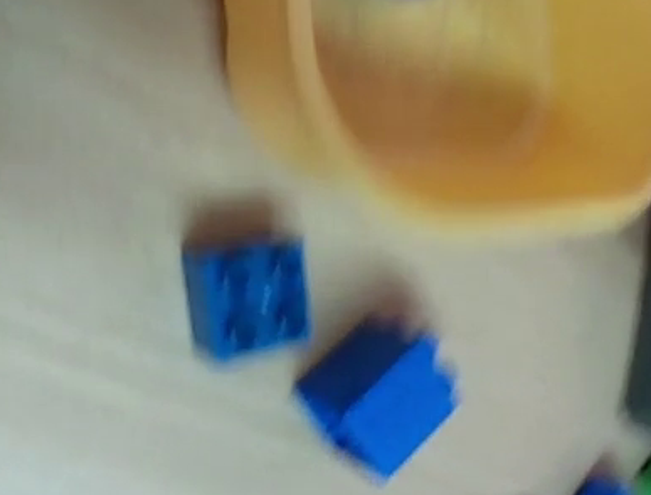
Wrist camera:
Question: Give me the range from the camera to the spot at 91,473. Reply in plain English.
Answer: The distance from the camera to the spot at 91,473 comes out to 19.9 cm.

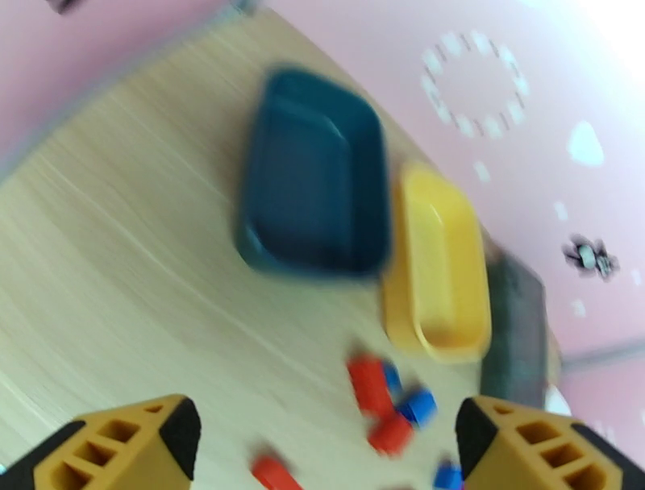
Question: Give me the range from the camera to the spot at 339,20. Reply in plain English.
Answer: The distance from the camera to the spot at 339,20 comes out to 43.8 cm.

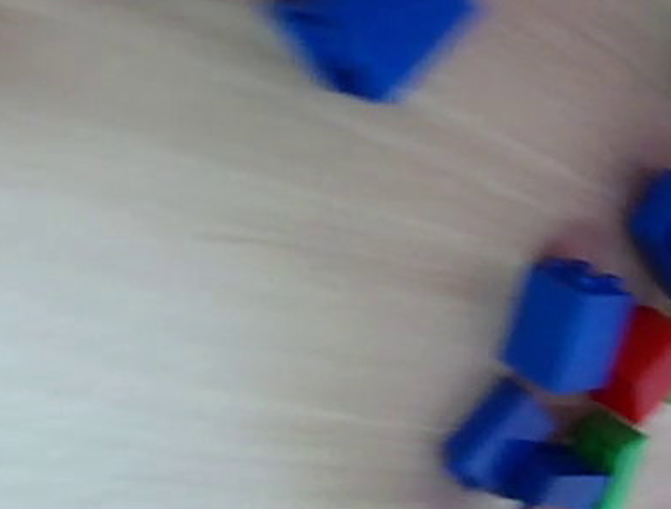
Question: Give me the range from the camera to the spot at 240,221. Reply in plain English.
Answer: The distance from the camera to the spot at 240,221 comes out to 19.8 cm.

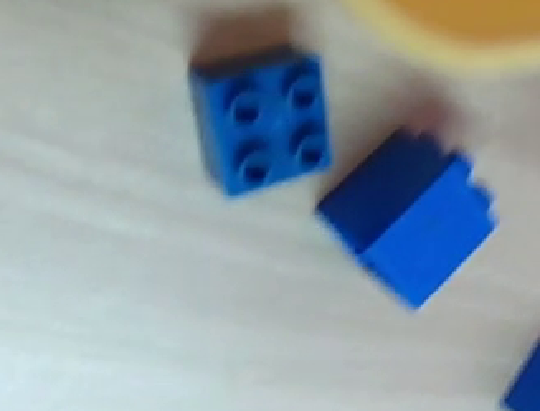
Question: Give me the range from the camera to the spot at 255,261. Reply in plain English.
Answer: The distance from the camera to the spot at 255,261 comes out to 21.5 cm.

